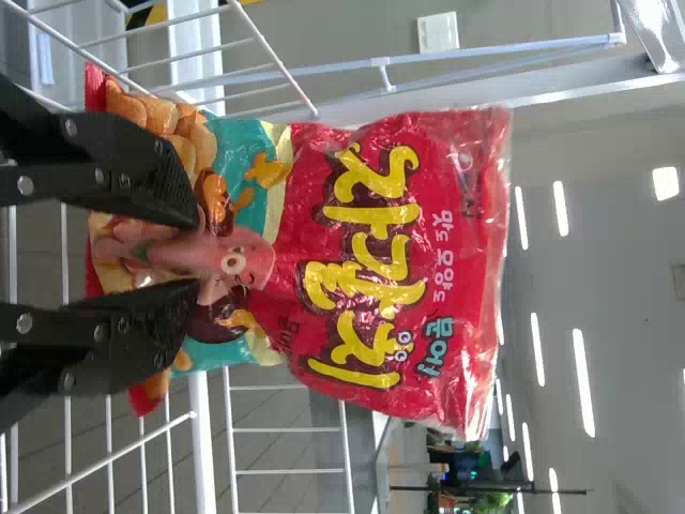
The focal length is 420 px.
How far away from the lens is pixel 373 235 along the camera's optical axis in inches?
7.55

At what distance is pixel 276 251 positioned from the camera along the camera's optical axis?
19.0 centimetres

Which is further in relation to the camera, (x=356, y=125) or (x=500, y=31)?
(x=500, y=31)

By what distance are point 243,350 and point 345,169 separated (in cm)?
10.3

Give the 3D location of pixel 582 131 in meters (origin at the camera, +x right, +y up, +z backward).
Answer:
(0.716, 0.362, -1.238)

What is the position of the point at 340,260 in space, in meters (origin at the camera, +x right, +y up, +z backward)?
(0.000, -0.003, -0.187)

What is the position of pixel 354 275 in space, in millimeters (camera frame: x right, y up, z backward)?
(6, -10, -185)

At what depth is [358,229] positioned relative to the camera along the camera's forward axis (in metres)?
0.193

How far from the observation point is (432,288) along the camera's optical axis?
187mm

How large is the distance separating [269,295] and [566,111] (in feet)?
4.156

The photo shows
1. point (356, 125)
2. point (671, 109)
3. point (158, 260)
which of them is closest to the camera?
point (158, 260)

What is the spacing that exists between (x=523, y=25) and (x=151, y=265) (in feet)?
4.524

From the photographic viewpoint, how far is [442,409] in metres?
0.196

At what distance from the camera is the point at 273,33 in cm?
142.0

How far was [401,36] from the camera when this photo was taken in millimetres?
1310

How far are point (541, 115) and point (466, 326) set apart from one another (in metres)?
1.205

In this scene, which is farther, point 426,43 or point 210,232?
point 426,43

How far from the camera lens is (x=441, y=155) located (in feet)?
0.644

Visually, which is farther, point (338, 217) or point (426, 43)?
point (426, 43)

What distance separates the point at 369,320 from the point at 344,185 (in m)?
0.063

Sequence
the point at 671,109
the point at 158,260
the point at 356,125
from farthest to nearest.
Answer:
the point at 671,109 > the point at 356,125 > the point at 158,260

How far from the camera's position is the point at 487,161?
0.192 metres

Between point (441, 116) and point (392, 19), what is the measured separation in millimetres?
1309
